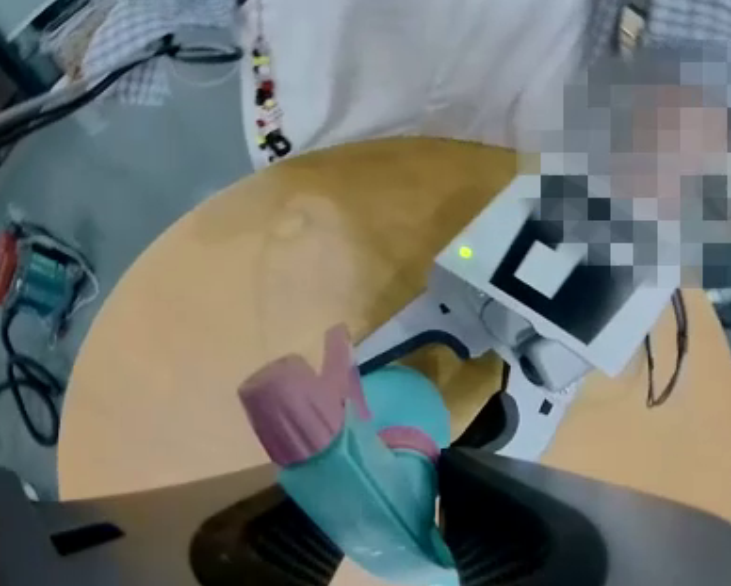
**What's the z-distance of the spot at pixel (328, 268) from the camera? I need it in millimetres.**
approximately 273 mm

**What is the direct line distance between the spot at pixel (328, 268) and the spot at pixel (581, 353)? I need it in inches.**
approximately 8.7 in

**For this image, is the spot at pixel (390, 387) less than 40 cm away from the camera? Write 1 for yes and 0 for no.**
1

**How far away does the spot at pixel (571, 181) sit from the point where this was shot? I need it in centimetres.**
approximately 8.0 cm

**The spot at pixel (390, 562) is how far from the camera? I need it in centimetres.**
approximately 7.0 cm

